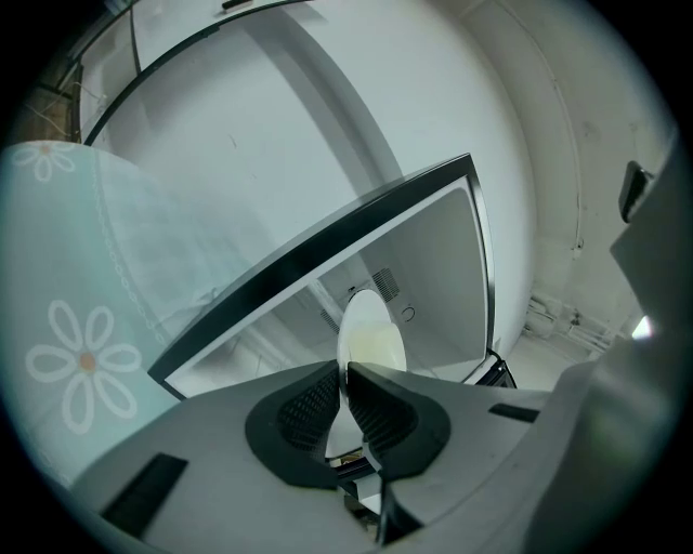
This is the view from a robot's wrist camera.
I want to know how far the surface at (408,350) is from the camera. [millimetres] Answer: 406 millimetres
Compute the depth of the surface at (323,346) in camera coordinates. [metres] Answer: 0.394 metres
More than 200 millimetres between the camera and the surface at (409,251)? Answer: yes
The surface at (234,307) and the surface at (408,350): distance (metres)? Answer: 0.425 metres
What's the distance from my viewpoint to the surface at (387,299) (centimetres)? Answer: 40.8 centimetres
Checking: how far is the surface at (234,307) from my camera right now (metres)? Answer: 0.113 metres
